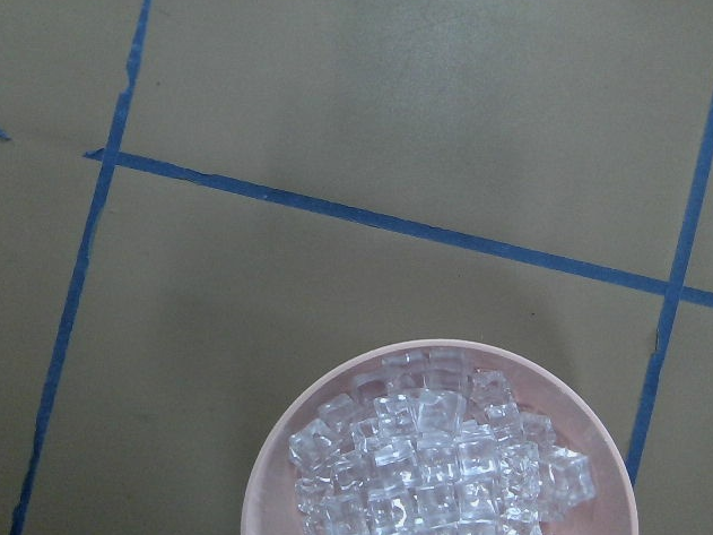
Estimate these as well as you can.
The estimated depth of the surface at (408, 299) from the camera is 36.5 cm.
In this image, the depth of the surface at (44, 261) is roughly 37.2 cm.
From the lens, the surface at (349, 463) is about 31.6 cm away.
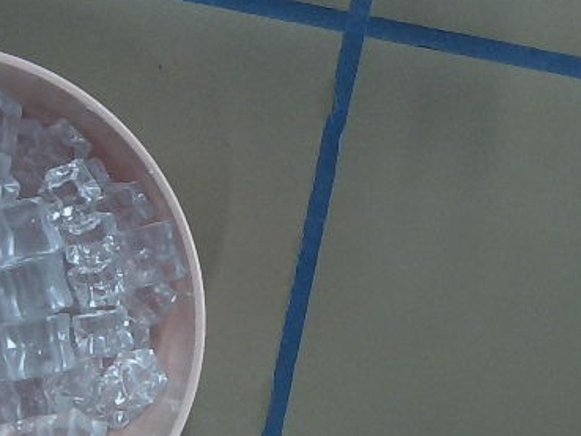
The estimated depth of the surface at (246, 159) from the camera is 36.1 cm.
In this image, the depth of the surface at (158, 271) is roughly 29.9 cm.
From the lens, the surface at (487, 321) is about 37.1 cm away.
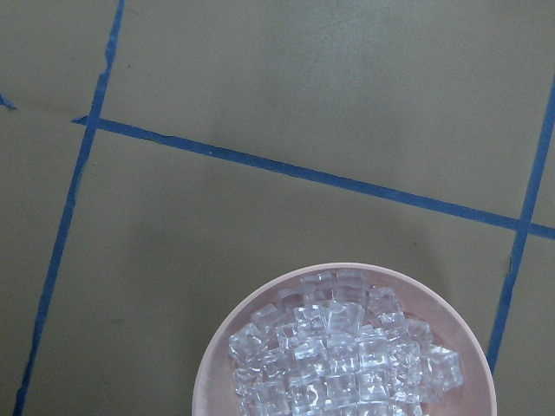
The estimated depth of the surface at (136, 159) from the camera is 37.0 cm.
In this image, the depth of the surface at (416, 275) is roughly 36.3 cm.
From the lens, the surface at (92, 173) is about 37.1 cm away.
